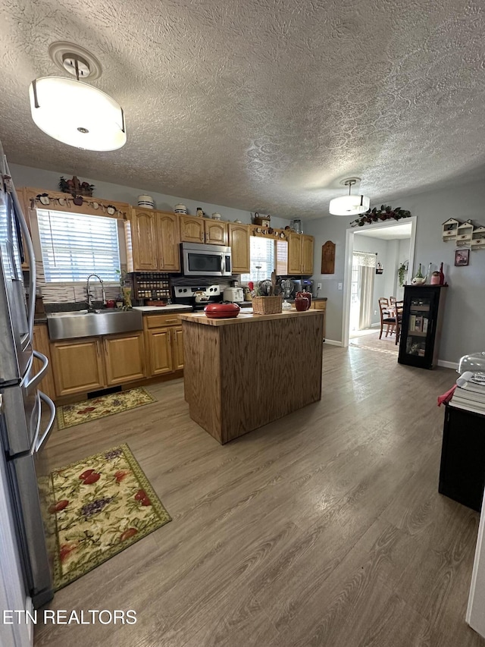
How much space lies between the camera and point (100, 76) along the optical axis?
1.64 meters

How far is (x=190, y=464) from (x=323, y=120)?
284 cm

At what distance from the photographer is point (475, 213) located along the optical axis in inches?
139

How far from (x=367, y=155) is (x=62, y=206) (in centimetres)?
340

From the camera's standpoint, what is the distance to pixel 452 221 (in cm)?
368

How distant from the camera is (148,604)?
103 centimetres

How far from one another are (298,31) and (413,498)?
2.67 metres

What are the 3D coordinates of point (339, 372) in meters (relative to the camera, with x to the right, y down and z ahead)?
(1.40, 0.70, 3.73)

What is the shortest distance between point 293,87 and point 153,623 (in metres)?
2.91

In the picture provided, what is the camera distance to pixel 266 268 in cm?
527

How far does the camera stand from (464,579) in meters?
1.10

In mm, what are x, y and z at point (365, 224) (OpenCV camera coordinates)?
(2263, -1811, 4723)

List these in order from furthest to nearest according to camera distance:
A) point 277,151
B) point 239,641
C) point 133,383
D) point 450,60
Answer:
1. point 133,383
2. point 277,151
3. point 450,60
4. point 239,641

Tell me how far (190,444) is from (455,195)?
4.72 m

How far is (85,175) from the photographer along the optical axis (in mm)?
3135

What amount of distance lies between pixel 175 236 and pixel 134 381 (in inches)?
80.3

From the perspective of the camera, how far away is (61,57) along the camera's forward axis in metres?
1.48

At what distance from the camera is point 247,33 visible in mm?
1366

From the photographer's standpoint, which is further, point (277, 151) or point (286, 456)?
point (277, 151)

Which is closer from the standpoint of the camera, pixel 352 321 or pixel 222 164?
pixel 222 164

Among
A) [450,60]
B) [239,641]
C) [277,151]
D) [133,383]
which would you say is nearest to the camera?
[239,641]

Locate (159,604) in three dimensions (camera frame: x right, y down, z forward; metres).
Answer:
(-0.33, 1.13, 1.03)

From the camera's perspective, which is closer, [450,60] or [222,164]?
[450,60]
